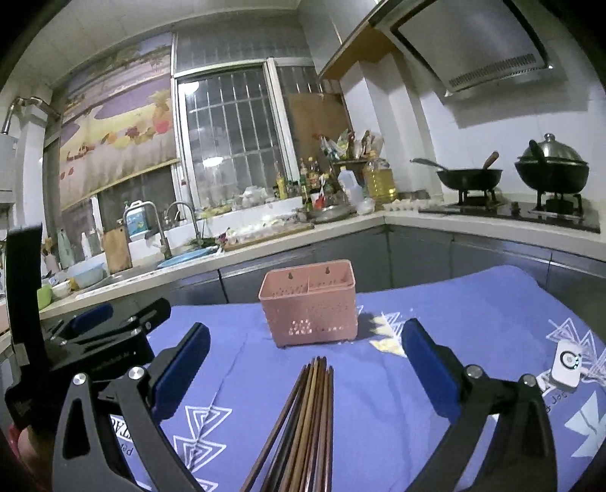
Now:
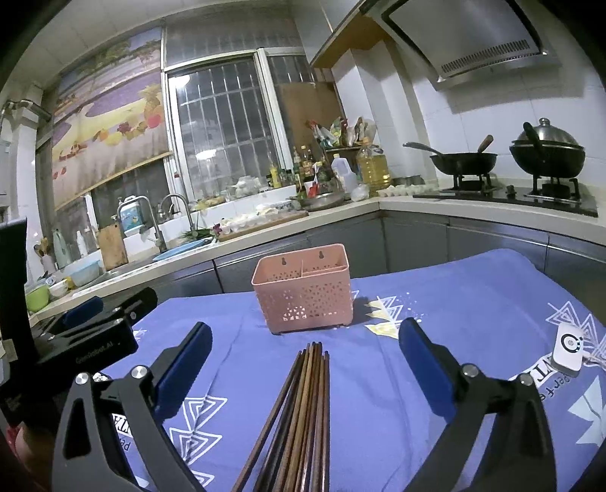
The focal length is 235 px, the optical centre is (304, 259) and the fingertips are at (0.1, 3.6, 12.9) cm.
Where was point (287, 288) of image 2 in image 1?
[293, 302]
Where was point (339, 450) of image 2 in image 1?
[341, 460]
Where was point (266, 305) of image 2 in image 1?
[272, 319]
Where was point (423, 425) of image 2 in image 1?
[422, 437]
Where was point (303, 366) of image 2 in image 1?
[307, 380]
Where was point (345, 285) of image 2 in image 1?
[351, 301]
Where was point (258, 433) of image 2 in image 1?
[262, 445]
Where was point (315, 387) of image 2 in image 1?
[319, 401]
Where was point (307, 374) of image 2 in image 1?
[311, 388]
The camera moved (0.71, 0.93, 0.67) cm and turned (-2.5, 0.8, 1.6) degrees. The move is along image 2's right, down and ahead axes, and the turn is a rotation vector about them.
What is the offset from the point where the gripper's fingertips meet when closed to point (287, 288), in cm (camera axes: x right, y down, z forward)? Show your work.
Match in image 1: (293, 302)
Lens distortion: small
With the camera's turn undone = (293, 302) rotated by (2.5, -0.8, -1.6) degrees = (291, 292)
Parallax in x = 291 - 287 = 4 px, too small to triangulate
Depth by eye ~ 38.1 cm
Right of the camera = (x - centre x) * depth / focal length = (287 - 304) * 38.1 / 235 = -2.8 cm
Down from the camera = (y - centre y) * depth / focal length = (288 - 259) * 38.1 / 235 = 4.7 cm
From the fingertips = (right, down, depth) - fingertips = (-2.8, 4.7, 38.1) - (0.1, 3.6, 12.9) = (-2.9, 1.1, 25.2) cm
If I closed now, would that point be between the fingertips? no
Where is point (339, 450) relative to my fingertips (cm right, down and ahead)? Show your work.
Match in image 1: (341, 460)
Lens distortion: too large to triangulate
Depth by eye ~ 17.5 cm
Right of the camera ~ 3.4 cm
Down from the camera ~ 19.0 cm
From the fingertips = (right, down, depth) - fingertips = (3.4, 19.0, 17.5) - (0.1, 3.6, 12.9) = (3.3, 15.4, 4.6) cm
If I closed now, would that point be between the fingertips? no
